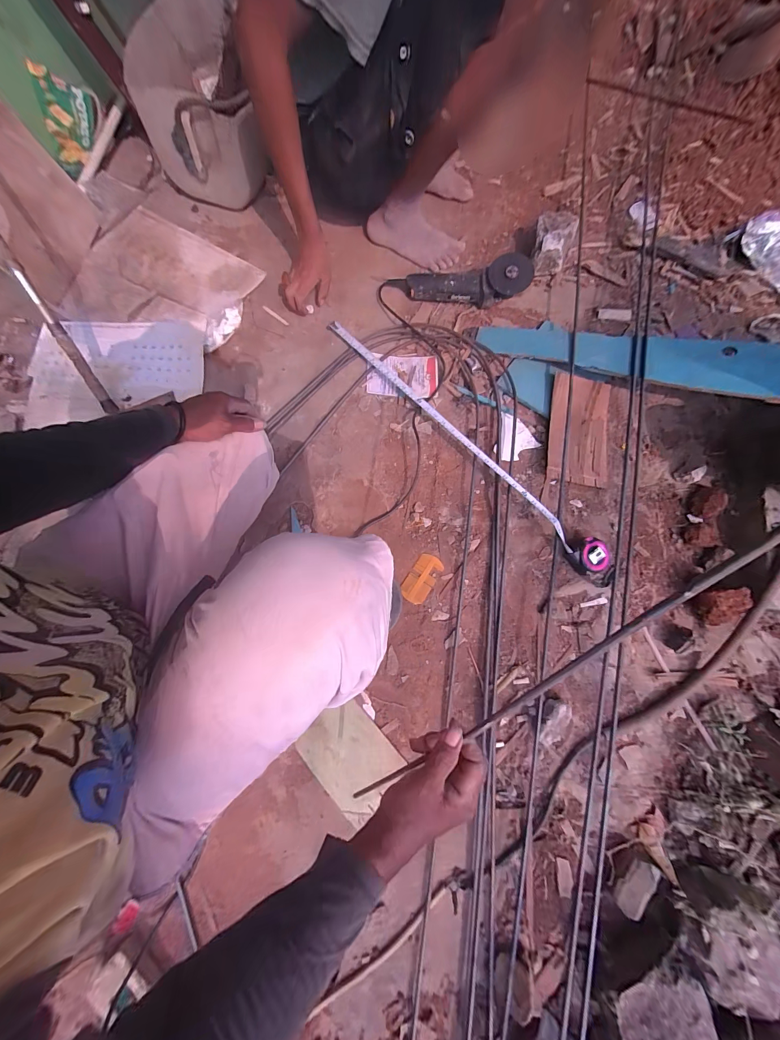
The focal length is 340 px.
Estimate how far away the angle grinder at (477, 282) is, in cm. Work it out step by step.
Edge pixels: (409, 298), (534, 269)
Actual size ≈ 31.8 cm
Size in the image = sqrt((534 - 409)^2 + (298 - 269)^2) = 128 px
Distance from the camera = focal length * actual size / size in the image = 340 * 31.8 / 128 = 84.5 cm
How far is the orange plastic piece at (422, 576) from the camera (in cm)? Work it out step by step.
Edge pixels: (435, 556), (407, 602)
Actual size ≈ 11.1 cm
Size in the image = sqrt((435 - 407)^2 + (602 - 556)^2) = 54 px
Distance from the camera = focal length * actual size / size in the image = 340 * 11.1 / 54 = 69.9 cm
